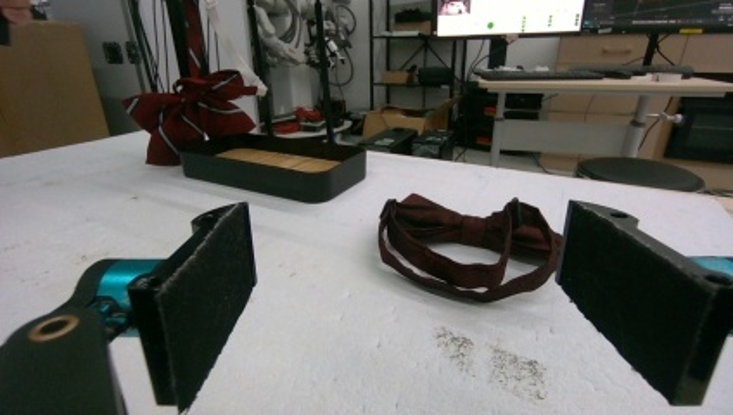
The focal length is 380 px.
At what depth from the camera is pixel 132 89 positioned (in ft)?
6.651

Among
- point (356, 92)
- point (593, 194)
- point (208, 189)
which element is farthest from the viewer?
point (356, 92)

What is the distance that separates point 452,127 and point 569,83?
5.492ft

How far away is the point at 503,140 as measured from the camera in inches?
72.27

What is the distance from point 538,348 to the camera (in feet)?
0.584

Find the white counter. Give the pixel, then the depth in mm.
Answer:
[329,344], 183 mm

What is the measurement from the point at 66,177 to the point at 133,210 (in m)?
0.166

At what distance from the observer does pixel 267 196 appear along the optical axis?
0.362 meters

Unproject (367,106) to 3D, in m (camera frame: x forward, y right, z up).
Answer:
(3.502, 0.007, 0.935)

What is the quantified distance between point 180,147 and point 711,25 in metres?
1.821

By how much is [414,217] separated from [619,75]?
1.529m

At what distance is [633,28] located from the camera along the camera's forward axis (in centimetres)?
148.2

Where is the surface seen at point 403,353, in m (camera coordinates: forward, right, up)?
(0.177, 0.018, -0.069)

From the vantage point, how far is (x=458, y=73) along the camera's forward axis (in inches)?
122.88

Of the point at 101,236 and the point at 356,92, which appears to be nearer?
the point at 101,236

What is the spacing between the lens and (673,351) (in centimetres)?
6.6

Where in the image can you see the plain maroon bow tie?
(467, 248)

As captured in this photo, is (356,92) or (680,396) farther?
(356,92)

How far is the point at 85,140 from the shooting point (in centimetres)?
177.4
